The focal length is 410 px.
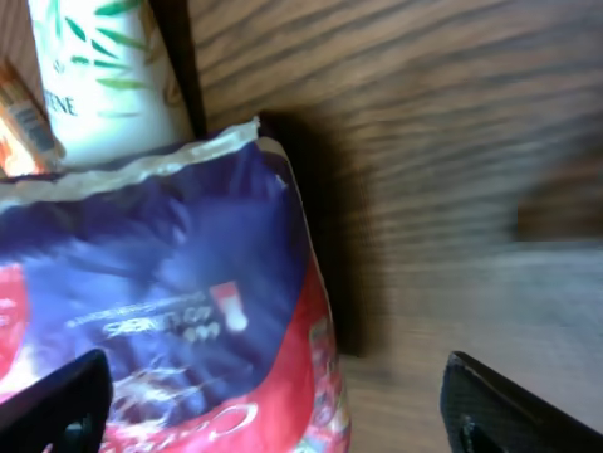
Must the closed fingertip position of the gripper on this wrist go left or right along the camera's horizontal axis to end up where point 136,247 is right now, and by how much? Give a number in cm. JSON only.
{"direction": "left", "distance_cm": 3.3}

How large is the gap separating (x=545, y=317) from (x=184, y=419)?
10.3 centimetres

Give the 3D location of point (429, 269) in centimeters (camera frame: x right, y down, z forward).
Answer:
(3.7, 1.3, 12.3)

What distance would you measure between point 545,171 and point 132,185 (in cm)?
9.6

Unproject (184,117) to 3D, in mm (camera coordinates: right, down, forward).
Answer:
(-41, -37, 138)

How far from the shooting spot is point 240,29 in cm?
11.6

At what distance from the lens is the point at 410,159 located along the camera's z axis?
0.106 meters

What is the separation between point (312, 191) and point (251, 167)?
0.033 m

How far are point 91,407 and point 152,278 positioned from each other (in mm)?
31

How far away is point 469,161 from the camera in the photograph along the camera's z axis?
98 mm

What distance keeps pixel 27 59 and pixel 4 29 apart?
0.061 ft

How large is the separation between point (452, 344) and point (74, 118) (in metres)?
0.140

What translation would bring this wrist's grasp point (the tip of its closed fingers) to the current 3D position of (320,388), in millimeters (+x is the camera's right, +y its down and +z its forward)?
(13, 18, 37)

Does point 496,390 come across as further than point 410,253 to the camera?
No

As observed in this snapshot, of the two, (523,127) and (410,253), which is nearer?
(523,127)

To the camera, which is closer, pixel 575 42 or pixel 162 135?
pixel 575 42

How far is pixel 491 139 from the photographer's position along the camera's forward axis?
3.63 inches

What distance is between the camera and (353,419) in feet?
0.670

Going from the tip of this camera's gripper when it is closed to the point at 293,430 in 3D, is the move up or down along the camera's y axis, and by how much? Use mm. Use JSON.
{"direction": "down", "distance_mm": 30}

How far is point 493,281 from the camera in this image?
0.112m

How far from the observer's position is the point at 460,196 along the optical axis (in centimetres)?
10.4

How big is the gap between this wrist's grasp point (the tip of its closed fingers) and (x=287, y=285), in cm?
2.5

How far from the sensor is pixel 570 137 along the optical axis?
84mm

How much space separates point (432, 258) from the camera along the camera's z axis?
0.120 m

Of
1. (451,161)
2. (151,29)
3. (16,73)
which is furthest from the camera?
(16,73)

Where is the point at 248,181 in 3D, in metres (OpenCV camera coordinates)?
(-0.014, -0.011, 0.104)

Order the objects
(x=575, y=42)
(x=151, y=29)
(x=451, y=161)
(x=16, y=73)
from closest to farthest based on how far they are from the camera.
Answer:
(x=575, y=42), (x=451, y=161), (x=151, y=29), (x=16, y=73)
